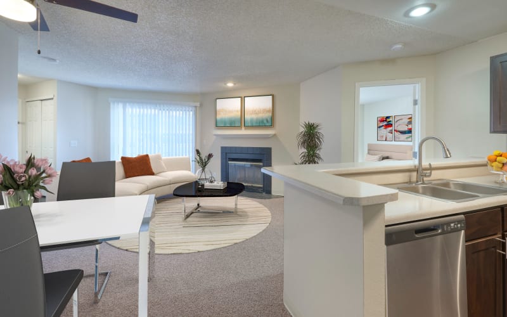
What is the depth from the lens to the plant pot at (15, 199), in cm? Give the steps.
Edge pixels: (2, 199), (34, 198)
True span across the line of sight ≈ 16.7 cm
Span in pixels = √((34 - 2)² + (199 - 198)²) = 32 px
Focal length ≈ 250 px
Depth = focal length · true span / span in pixels = 250 · 16.7 / 32 = 130.5 cm
